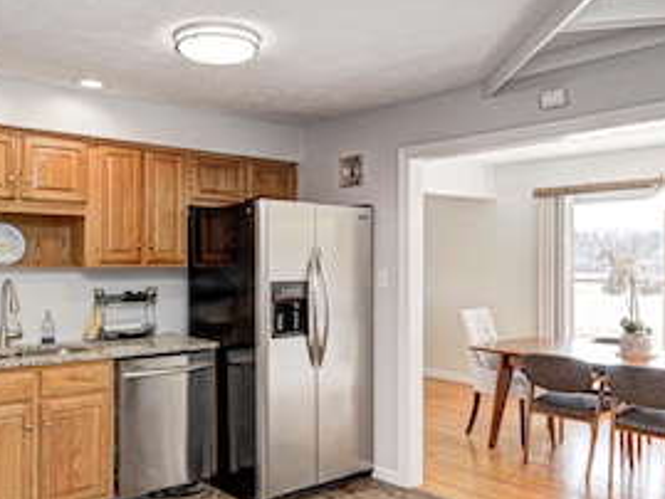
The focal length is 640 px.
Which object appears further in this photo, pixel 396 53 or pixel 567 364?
pixel 567 364

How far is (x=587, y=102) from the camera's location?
10.6 feet

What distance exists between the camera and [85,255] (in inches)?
140

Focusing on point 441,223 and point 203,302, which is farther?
point 441,223

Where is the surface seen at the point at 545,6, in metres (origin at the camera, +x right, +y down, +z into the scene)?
(0.78, -0.92, 2.57)

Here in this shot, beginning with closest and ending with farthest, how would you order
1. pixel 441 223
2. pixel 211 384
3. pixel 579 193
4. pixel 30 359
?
pixel 30 359, pixel 211 384, pixel 579 193, pixel 441 223

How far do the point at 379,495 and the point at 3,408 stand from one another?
2.17 m

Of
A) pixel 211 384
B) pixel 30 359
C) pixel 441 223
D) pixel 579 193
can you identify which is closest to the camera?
pixel 30 359

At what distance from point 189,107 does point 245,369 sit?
169 centimetres

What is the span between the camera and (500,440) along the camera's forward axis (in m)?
5.15

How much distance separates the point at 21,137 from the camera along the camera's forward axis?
10.9ft

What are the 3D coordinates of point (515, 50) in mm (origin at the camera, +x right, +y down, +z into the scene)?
(804, -905, 3073)

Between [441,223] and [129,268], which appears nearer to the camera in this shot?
[129,268]

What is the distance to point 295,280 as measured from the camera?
3.74m

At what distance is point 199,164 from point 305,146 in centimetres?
94

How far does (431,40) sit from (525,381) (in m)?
2.82

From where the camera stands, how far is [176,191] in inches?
157

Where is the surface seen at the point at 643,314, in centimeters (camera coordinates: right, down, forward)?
(281, 61, 632)

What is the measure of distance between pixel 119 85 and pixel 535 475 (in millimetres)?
3533

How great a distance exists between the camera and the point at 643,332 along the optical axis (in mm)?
4574

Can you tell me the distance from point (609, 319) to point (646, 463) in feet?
7.15

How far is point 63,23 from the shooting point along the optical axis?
100 inches

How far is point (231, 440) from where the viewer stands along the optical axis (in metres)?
3.76
